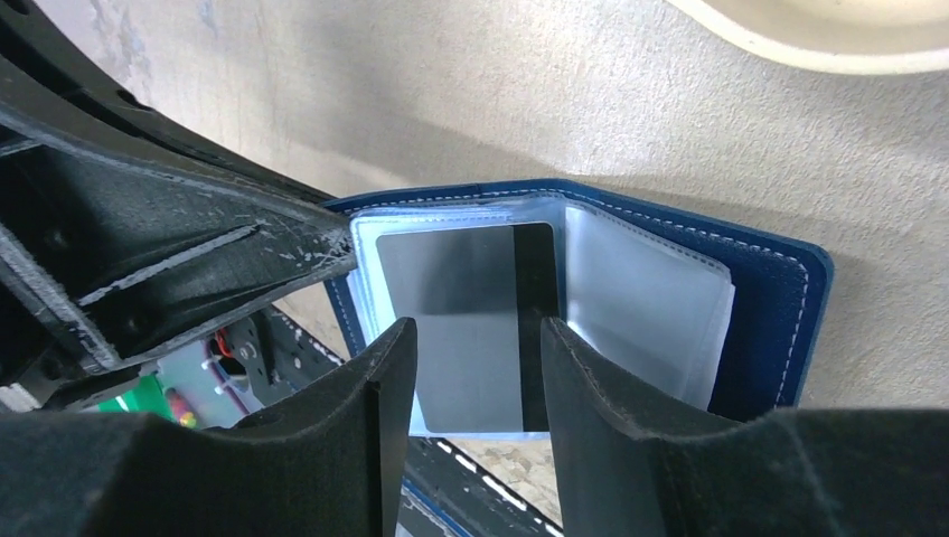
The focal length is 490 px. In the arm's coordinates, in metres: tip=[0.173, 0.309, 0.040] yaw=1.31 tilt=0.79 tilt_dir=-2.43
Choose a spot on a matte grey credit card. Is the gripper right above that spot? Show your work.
Matte grey credit card: pixel (469, 276)
Spot straight below the gripper: (500, 311)
Gap right in the picture ≈ -0.009 m
Gap up in the picture ≈ 0.011 m
Picture right, in the arm's axes = (cos(yaw), sin(yaw)) = (cos(1.31), sin(1.31)) = (0.258, 0.966)
Picture up, in the arm's axes = (-sin(yaw), cos(yaw)) = (-0.966, 0.258)
Move = gap right · picture right + gap up · picture up = -0.009 · (0.258, 0.966) + 0.011 · (-0.966, 0.258) = (-0.013, -0.006) m
Target = tip + move = (0.173, 0.309) + (-0.013, -0.006) = (0.160, 0.303) m
Distance to move = √((-0.013)² + (-0.006)²) = 0.014 m
Lined up (within 0.02 m)? 0.014 < 0.02, so yes
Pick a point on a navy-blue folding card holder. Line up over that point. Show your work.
Navy-blue folding card holder: pixel (782, 267)
Spot straight below the gripper: (500, 311)
Gap right in the picture ≈ 0.071 m
Gap up in the picture ≈ 0.032 m
Picture right, in the arm's axes = (cos(yaw), sin(yaw)) = (cos(1.31), sin(1.31)) = (0.258, 0.966)
Picture up, in the arm's axes = (-sin(yaw), cos(yaw)) = (-0.966, 0.258)
Move = gap right · picture right + gap up · picture up = 0.071 · (0.258, 0.966) + 0.032 · (-0.966, 0.258) = (-0.013, 0.077) m
Target = tip + move = (0.173, 0.309) + (-0.013, 0.077) = (0.160, 0.386) m
Distance to move = √((-0.013)² + 0.077²) = 0.078 m
Lined up already (within 0.02 m)? 0.078 ≥ 0.02, so no
